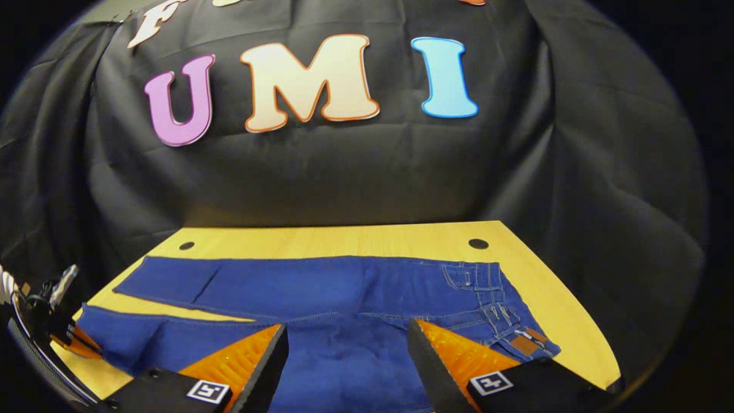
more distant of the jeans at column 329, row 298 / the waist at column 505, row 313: jeans
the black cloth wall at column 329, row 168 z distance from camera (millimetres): 673
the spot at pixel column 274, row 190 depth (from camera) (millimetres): 683
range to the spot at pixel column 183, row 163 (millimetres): 617
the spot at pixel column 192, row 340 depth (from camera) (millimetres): 249
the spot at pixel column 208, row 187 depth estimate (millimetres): 660
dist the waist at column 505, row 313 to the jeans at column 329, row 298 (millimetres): 298
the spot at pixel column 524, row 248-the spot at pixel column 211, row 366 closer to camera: spot at pixel column 211, row 366
